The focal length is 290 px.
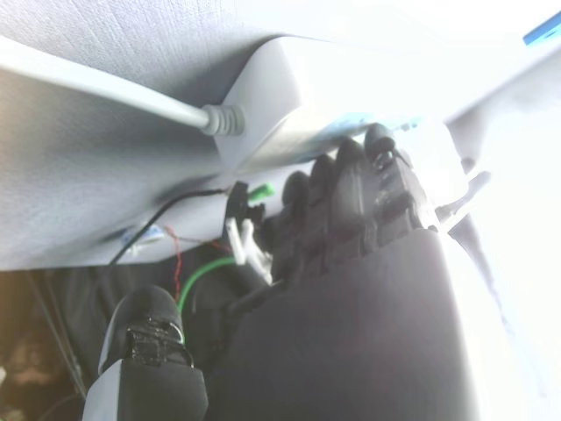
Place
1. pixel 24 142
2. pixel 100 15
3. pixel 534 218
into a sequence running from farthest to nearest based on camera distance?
pixel 534 218 > pixel 24 142 > pixel 100 15

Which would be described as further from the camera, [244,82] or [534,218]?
[534,218]

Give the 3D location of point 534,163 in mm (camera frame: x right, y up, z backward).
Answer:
(353, 91, -430)

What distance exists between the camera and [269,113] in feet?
0.390

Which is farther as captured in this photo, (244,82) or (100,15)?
(244,82)

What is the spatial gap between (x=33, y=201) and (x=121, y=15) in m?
0.134

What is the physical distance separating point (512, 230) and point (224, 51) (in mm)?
560

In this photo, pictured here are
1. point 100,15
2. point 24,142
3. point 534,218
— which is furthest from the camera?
point 534,218

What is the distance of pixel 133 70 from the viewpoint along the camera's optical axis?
99 millimetres

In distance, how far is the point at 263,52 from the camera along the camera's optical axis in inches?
4.51

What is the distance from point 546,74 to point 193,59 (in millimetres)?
471

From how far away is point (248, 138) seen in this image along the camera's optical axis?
0.131m

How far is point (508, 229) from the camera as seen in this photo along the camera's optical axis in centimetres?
50.2

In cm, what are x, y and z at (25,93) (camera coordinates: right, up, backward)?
(-8.7, 4.1, -8.9)

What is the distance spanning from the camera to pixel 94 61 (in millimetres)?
89

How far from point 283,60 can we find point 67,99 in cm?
7.8

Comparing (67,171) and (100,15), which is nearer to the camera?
(100,15)

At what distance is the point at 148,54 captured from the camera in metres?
0.095

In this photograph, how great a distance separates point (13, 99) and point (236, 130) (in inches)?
2.96

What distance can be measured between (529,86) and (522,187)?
15.2cm

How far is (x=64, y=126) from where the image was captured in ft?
0.367

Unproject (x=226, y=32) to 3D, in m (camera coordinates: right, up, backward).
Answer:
(-0.026, 0.067, -0.101)

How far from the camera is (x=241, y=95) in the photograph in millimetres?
129
